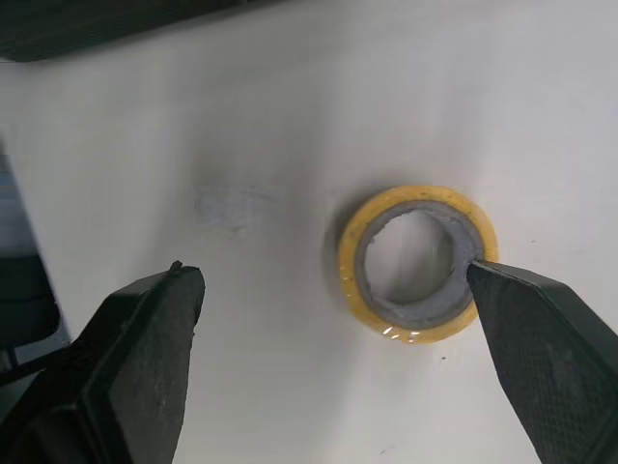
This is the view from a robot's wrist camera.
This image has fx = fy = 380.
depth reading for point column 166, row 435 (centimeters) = 6.9
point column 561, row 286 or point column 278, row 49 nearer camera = point column 561, row 286
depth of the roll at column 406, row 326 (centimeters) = 12.1
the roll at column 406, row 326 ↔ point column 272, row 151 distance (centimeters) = 7.2
